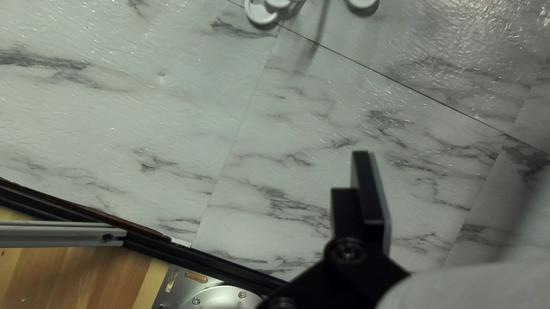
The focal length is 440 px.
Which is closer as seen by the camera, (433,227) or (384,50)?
(384,50)

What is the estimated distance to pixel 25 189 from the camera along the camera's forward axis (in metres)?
0.512

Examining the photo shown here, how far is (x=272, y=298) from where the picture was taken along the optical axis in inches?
3.72

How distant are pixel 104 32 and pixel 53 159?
0.495ft

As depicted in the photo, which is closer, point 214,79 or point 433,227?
point 214,79

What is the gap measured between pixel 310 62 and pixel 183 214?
0.758 ft

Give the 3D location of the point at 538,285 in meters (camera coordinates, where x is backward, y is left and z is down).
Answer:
(-0.069, -0.044, 0.022)

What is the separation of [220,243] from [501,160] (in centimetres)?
36.9

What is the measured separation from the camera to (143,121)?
0.506 metres

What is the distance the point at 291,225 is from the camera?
21.14 inches

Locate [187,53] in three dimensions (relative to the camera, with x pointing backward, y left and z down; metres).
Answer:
(-0.496, 0.095, -0.111)

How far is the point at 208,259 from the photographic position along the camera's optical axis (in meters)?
0.535

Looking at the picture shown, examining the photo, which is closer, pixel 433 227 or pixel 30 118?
pixel 30 118

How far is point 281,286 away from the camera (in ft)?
1.796

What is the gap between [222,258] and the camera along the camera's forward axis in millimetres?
539

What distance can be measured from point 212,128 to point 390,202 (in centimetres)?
23.6

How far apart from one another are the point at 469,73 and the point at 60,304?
1.846ft

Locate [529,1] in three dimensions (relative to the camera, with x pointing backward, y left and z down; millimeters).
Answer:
(-506, -304, -182)

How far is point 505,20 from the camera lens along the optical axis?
508mm

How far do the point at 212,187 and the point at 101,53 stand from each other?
187 millimetres

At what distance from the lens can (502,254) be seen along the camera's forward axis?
56.2 cm
